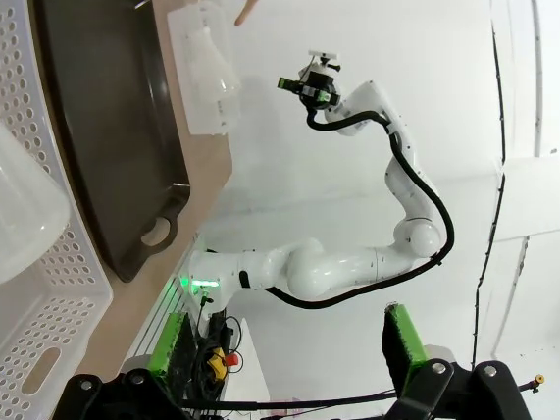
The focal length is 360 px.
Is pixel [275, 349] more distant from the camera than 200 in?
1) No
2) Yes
1
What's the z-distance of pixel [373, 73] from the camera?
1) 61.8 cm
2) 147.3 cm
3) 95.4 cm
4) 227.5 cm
2
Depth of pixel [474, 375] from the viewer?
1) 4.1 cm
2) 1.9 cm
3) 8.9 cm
3
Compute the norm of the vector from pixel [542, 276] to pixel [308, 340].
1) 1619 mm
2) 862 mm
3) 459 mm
1
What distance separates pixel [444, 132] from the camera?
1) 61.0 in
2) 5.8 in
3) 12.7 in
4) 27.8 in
1
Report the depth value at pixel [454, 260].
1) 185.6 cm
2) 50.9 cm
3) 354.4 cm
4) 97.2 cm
1
